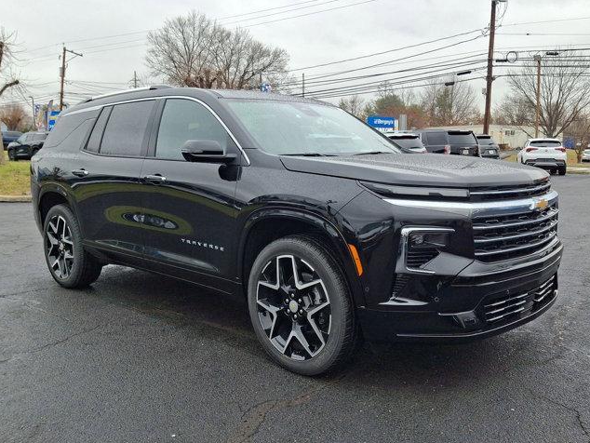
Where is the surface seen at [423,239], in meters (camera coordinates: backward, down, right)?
(-2.74, 0.09, 0.67)

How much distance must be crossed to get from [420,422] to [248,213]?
158 centimetres

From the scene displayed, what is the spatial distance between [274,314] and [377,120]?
29.5 metres

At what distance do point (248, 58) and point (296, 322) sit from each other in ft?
198

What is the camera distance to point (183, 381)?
3.21 metres

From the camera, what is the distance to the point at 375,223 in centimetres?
279

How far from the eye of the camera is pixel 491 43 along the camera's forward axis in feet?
92.6

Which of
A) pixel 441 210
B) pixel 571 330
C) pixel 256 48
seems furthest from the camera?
pixel 256 48

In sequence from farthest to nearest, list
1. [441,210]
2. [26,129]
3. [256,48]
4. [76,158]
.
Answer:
[26,129], [256,48], [76,158], [441,210]

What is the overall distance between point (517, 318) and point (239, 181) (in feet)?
6.19

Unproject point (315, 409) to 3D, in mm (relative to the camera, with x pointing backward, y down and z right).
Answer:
(-2852, 1016, 113)

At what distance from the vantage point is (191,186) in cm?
376

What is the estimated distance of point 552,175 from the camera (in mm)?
24204

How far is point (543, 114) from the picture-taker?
55126mm

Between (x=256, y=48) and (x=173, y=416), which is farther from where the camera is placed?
(x=256, y=48)

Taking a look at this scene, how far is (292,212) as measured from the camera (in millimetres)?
3148

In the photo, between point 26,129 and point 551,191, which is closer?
point 551,191

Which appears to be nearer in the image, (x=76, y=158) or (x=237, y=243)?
(x=237, y=243)

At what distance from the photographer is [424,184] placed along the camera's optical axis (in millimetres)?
2793

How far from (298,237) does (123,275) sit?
131 inches

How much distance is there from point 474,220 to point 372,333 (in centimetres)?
82

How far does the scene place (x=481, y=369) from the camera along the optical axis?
3.30m

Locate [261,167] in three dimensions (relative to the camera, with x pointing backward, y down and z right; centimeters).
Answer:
(-340, -34, -22)
